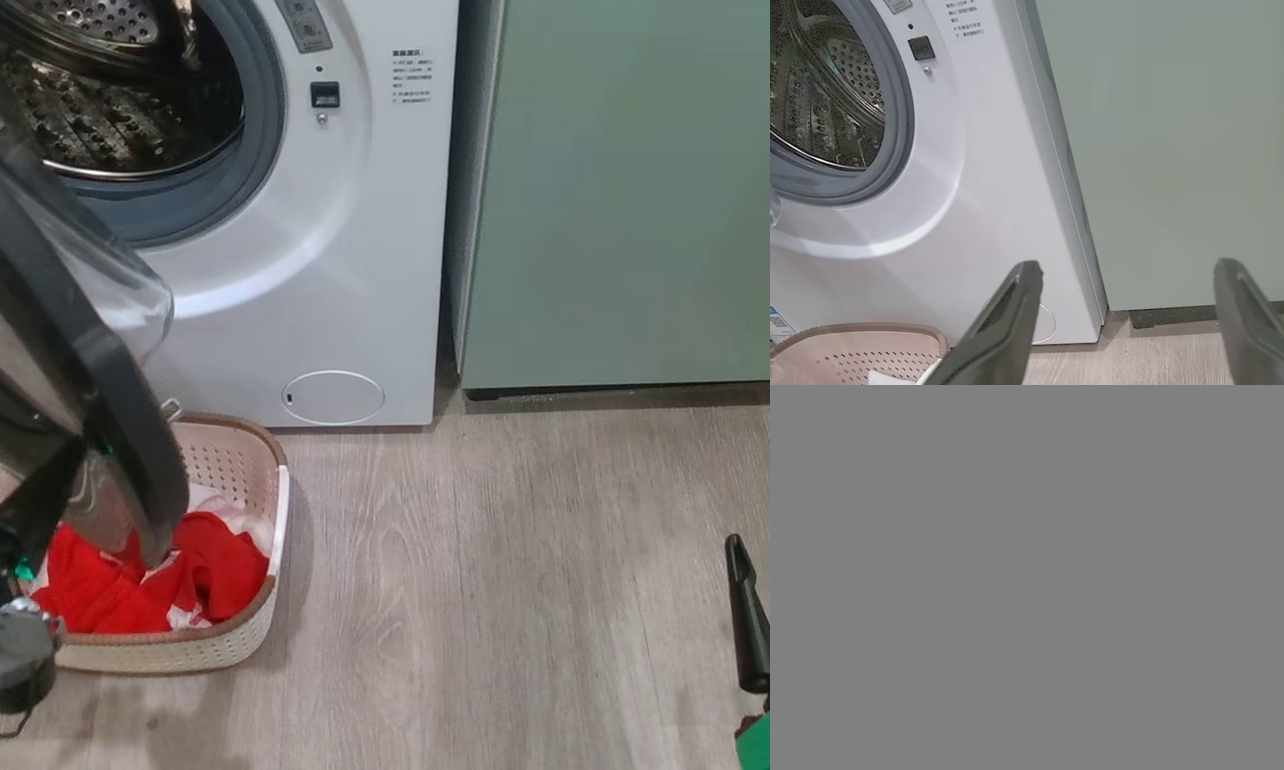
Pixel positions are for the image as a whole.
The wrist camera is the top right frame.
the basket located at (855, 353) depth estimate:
0.699 m.
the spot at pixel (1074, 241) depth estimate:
0.578 m.
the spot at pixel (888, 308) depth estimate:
0.730 m.
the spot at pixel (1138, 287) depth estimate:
0.592 m.
